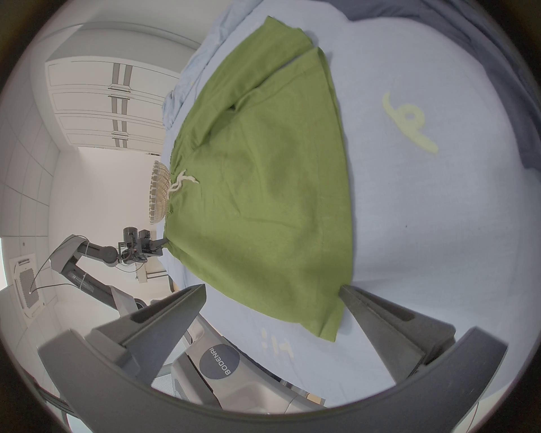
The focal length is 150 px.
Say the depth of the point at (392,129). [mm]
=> 68
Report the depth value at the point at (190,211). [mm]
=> 277
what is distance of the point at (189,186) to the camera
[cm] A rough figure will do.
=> 28
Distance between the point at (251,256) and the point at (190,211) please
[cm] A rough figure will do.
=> 20
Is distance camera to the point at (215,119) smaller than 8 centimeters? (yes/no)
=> no
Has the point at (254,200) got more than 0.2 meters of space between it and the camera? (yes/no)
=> no
